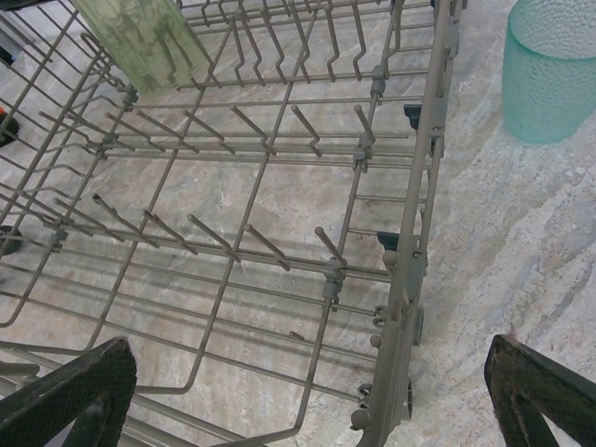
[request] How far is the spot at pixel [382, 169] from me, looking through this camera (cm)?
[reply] 33 cm.
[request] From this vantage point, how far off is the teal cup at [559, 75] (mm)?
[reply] 219 mm.
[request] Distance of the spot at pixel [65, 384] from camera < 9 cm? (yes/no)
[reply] Yes.
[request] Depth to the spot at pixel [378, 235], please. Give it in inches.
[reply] 7 in.
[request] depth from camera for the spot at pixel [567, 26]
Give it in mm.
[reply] 258 mm.
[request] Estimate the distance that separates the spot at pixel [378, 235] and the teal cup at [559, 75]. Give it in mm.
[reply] 161 mm.
